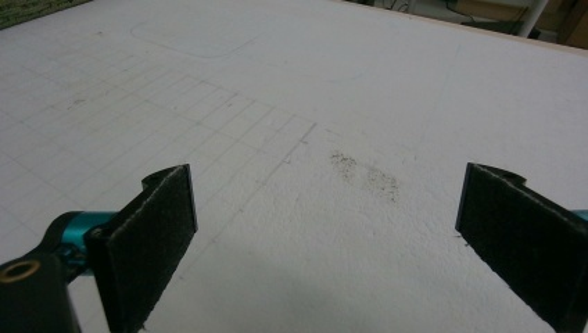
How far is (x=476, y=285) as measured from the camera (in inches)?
5.84

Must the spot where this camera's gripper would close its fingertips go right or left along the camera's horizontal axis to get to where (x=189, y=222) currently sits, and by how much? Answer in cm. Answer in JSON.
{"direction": "left", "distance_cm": 4.1}

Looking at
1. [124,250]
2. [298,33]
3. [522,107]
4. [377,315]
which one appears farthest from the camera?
[298,33]

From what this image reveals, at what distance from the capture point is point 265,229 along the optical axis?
0.168 m

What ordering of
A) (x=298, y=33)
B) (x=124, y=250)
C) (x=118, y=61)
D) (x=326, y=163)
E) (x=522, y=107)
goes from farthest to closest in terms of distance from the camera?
1. (x=298, y=33)
2. (x=118, y=61)
3. (x=522, y=107)
4. (x=326, y=163)
5. (x=124, y=250)

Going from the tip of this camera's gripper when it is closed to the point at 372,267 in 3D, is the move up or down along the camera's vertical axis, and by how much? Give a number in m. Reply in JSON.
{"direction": "down", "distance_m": 0.045}

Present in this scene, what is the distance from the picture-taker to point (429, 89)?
27.1cm

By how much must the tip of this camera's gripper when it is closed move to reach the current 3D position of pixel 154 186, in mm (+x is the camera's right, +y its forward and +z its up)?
(-45, -35, 1)

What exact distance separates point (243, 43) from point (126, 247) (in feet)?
1.018

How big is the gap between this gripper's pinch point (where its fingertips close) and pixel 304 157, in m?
0.097

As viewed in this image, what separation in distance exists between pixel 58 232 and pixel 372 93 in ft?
0.801

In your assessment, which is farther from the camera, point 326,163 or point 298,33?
point 298,33

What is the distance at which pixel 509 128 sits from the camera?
23.4cm

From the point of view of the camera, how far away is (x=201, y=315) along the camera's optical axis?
5.37 inches

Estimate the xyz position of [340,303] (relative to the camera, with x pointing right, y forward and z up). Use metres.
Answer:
(0.022, 0.141, -0.065)

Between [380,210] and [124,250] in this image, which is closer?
[124,250]

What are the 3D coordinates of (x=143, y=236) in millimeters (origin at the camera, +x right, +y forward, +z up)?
(-34, 68, -16)

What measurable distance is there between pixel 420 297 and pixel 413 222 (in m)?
0.043

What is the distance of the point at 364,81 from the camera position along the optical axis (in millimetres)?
279

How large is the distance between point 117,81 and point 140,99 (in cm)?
4.3

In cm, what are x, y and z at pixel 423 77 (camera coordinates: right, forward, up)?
(12.4, 28.6, 8.5)

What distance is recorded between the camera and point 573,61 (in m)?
0.314

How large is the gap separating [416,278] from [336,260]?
41mm

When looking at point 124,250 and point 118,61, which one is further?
point 118,61

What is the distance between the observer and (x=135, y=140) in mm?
218

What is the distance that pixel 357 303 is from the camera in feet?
0.464

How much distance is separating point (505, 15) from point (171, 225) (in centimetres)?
245.9
